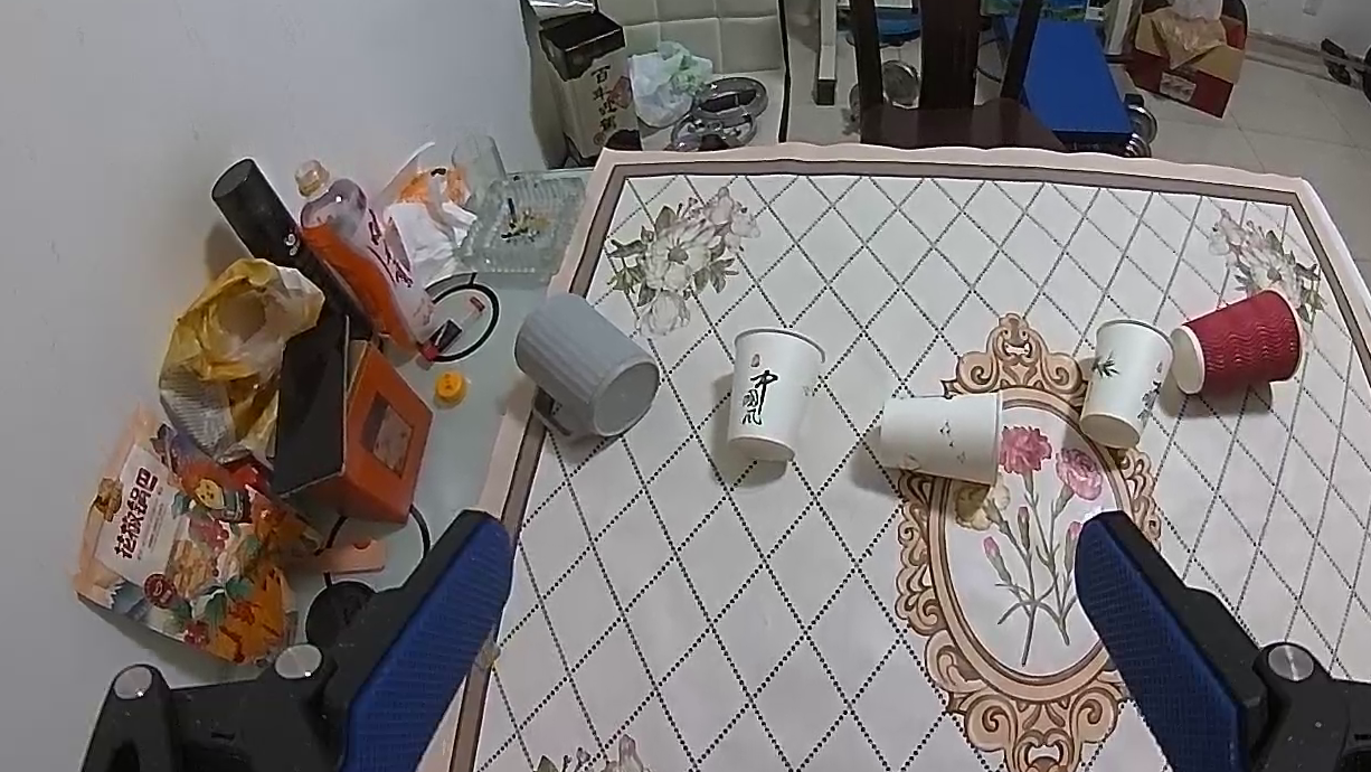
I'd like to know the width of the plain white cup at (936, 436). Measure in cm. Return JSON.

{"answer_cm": 5.7}

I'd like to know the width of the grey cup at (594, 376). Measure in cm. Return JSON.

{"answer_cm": 12.3}

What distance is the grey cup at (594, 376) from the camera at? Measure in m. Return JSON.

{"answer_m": 0.510}

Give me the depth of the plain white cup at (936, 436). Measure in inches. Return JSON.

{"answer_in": 18.9}

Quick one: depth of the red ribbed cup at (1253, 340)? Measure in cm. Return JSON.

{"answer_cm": 49.2}

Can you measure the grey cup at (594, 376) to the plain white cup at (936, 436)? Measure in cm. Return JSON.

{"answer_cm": 26.0}

